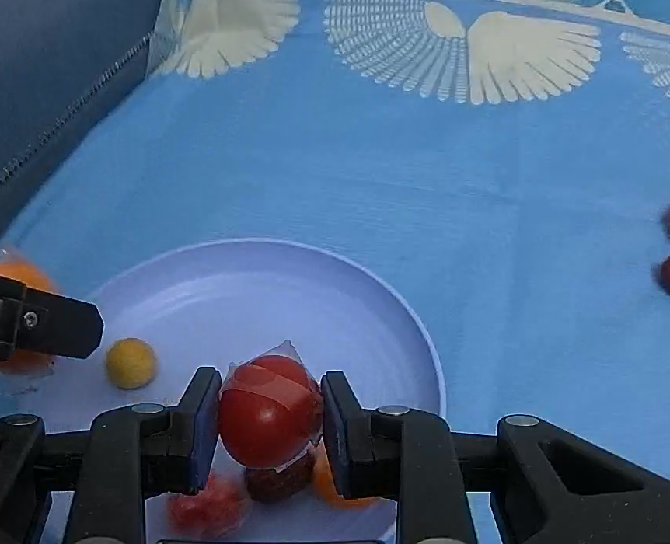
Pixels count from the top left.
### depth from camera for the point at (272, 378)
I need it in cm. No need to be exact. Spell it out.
Thirteen centimetres.

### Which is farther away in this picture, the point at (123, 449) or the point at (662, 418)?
The point at (662, 418).

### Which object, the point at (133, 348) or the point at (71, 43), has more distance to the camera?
The point at (71, 43).

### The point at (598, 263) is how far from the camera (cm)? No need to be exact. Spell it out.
Thirty-three centimetres.

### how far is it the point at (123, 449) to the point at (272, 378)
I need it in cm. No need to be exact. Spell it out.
Five centimetres.

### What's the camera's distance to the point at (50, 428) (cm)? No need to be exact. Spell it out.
Twenty-five centimetres.

